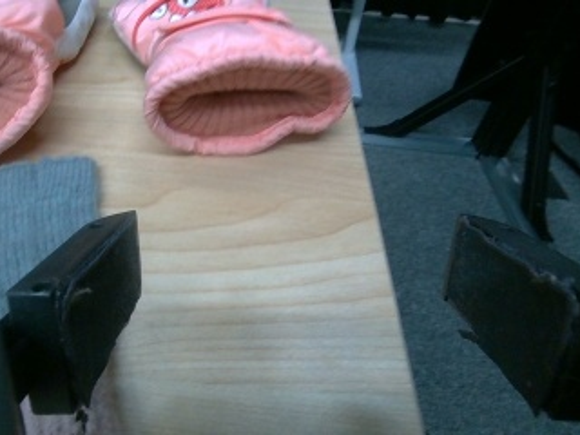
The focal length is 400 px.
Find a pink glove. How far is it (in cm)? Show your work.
Pixel: (249, 84)
Opposite edges: (147, 77), (345, 77)
Apparent size = 345 - 147 = 198 px
Physical size ≈ 8.8 cm
Distance from the camera = focal length * physical size / apparent size = 400 * 8.8 / 198 = 17.8 cm
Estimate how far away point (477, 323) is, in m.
0.08
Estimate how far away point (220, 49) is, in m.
0.16
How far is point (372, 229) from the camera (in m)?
0.17
